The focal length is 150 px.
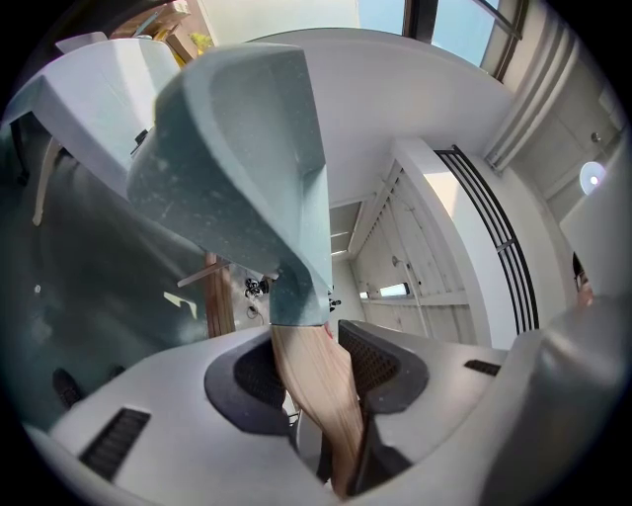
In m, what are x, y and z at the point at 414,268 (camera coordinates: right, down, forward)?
(1.716, 0.286, 2.324)

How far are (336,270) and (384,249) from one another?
238.3cm

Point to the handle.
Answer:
(313,381)

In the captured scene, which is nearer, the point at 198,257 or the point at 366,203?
the point at 198,257

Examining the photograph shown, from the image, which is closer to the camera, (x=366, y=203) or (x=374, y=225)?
(x=366, y=203)

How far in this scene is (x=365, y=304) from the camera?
503.5 centimetres

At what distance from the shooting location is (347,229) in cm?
437.9

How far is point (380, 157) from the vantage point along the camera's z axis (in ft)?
5.978

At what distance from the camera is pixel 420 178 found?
136.7 cm

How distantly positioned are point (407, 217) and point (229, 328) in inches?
117.31

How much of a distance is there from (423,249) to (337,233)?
8.764 ft

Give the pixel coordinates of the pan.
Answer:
[237,168]

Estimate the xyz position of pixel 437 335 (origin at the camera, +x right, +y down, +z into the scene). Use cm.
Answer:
(201.5, 138.3, 186.6)

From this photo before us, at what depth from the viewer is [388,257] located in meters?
3.251

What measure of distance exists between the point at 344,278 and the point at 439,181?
4454 mm

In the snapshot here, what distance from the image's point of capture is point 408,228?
227.4 centimetres

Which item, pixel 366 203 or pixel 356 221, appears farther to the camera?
pixel 356 221

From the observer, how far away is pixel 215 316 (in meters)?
1.265

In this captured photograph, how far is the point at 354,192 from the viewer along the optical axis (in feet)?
8.082
